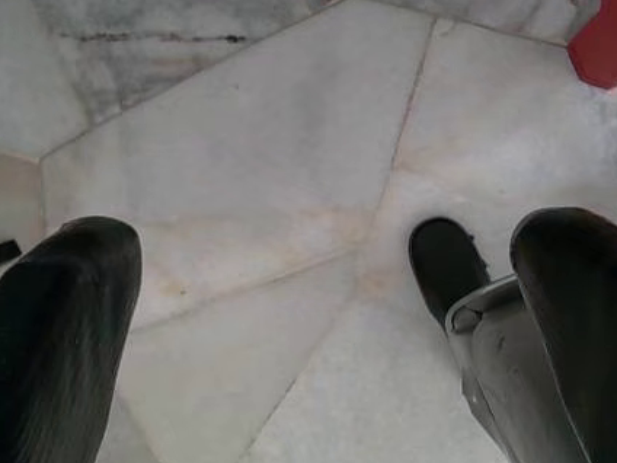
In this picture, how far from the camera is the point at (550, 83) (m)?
Depth: 0.616 meters.
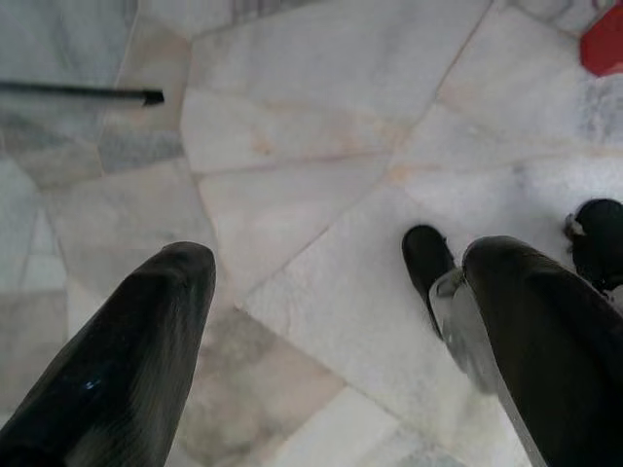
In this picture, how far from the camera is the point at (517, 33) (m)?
Depth: 0.586 meters.
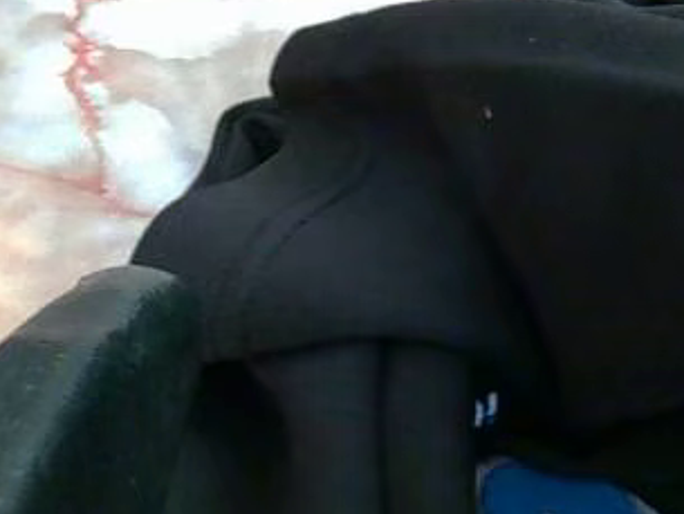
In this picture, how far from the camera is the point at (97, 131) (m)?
Depth: 0.245 meters.
